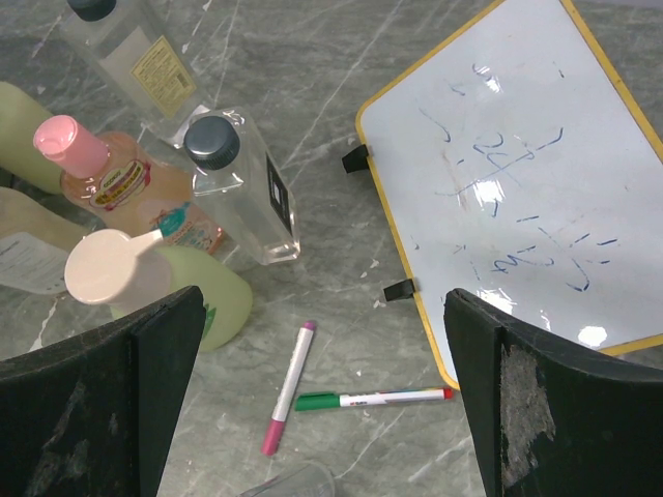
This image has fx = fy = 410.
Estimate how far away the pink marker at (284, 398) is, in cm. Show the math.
Real size ≈ 12.4 cm
Opposite edges: (267, 455), (310, 321)
Size in the image = √((310 - 267)² + (455 - 321)²) = 141 px
Depth = focal length · real size / size in the image = 410 · 12.4 / 141 = 36.1 cm
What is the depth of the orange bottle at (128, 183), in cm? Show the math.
Real size ≈ 6.1 cm
Opposite edges: (105, 222), (147, 154)
Size in the image = √((147 - 105)² + (222 - 154)²) = 80 px
Depth = focal length · real size / size in the image = 410 · 6.1 / 80 = 31.3 cm
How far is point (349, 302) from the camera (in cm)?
40.3
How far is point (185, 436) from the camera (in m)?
0.382
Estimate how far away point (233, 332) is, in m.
0.392
